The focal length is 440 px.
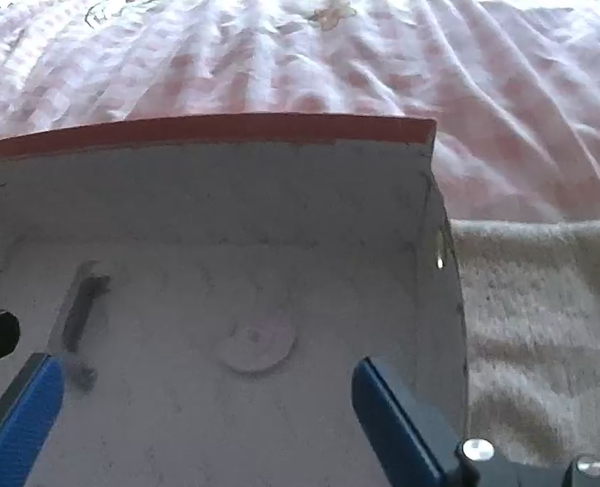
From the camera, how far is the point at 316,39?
0.379 metres

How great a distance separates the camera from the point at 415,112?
30.7cm

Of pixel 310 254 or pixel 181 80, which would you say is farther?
pixel 181 80

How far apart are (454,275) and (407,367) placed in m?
0.056

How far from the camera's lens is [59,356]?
0.208 metres

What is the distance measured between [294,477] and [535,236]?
18.3 cm

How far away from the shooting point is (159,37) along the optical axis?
0.455 metres

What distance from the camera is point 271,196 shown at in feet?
0.696

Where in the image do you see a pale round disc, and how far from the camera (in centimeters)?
[259, 343], 20.6 centimeters

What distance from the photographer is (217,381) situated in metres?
0.196

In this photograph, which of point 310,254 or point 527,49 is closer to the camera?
point 310,254

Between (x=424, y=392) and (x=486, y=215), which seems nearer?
(x=424, y=392)

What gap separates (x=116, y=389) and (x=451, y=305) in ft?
0.531

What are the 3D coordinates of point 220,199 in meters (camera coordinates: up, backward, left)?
(0.023, -0.219, 0.041)

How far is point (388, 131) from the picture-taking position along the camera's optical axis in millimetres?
169

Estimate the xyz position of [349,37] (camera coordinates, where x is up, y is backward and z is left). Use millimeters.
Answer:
(189, -368, -54)

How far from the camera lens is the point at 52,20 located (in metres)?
0.630

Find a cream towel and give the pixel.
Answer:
(598, 326)

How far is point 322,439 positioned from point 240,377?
50 millimetres
